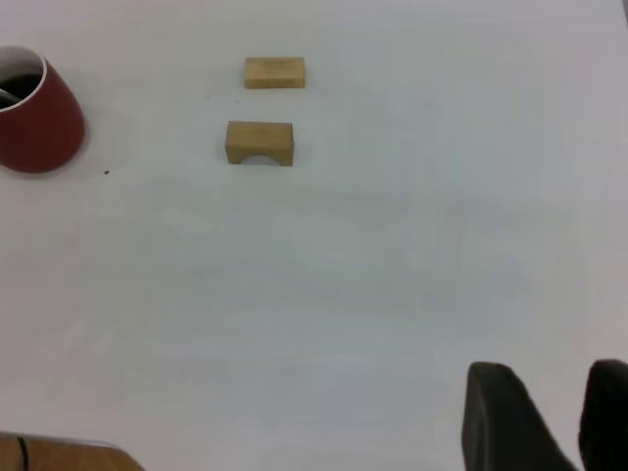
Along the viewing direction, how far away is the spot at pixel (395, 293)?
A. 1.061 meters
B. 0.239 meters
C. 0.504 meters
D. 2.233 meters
C
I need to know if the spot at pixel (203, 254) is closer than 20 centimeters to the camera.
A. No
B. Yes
A
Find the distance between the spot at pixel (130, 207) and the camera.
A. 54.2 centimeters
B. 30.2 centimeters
A
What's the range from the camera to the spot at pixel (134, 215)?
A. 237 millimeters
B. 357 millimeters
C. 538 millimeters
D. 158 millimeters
C
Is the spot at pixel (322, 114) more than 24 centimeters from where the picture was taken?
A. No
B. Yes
B
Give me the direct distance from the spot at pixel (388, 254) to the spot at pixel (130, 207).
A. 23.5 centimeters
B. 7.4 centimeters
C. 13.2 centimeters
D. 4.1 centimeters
A
